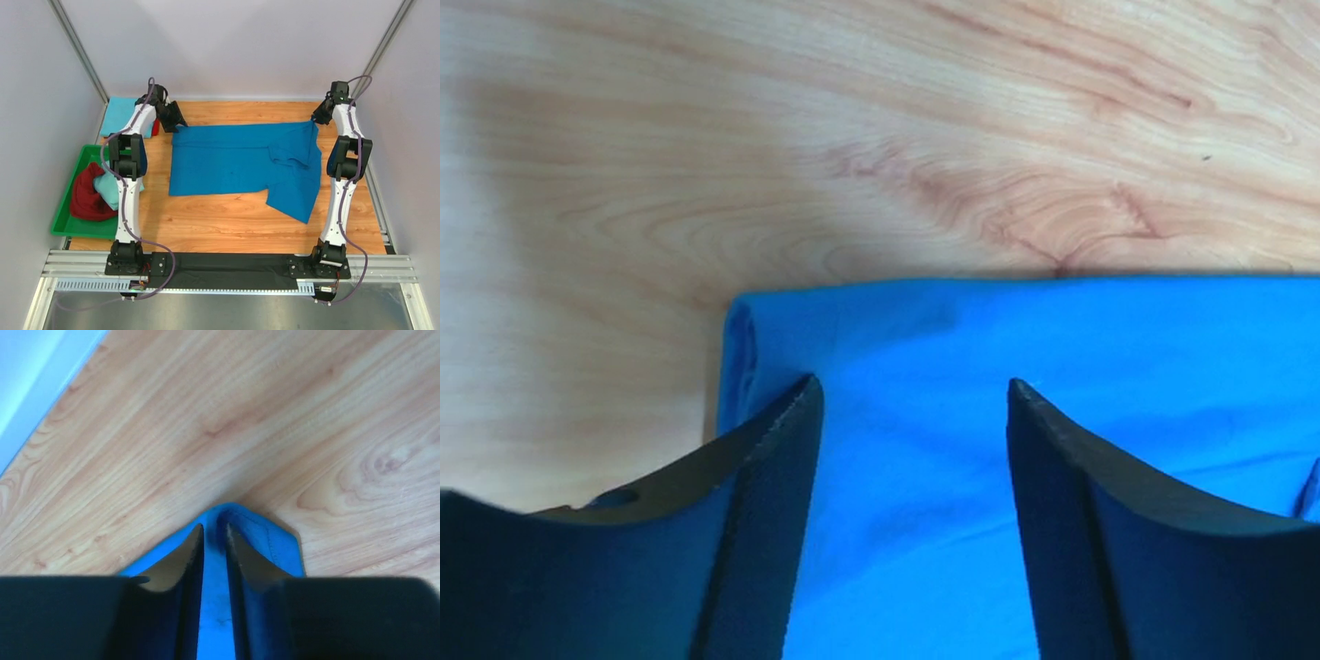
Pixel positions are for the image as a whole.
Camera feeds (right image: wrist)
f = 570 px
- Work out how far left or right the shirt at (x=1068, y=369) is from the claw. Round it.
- Maybe 2 inches right.
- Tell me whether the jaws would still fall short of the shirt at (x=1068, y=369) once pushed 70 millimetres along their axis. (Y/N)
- N
